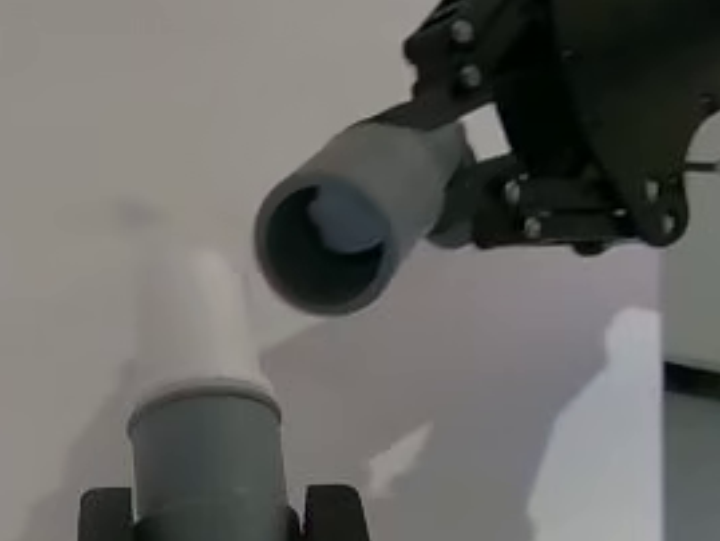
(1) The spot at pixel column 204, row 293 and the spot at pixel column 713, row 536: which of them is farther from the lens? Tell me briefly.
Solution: The spot at pixel column 713, row 536 is deeper.
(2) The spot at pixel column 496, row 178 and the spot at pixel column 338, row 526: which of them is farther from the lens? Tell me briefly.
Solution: The spot at pixel column 496, row 178 is deeper.
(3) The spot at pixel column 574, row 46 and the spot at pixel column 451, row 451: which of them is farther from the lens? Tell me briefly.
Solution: The spot at pixel column 451, row 451 is deeper.
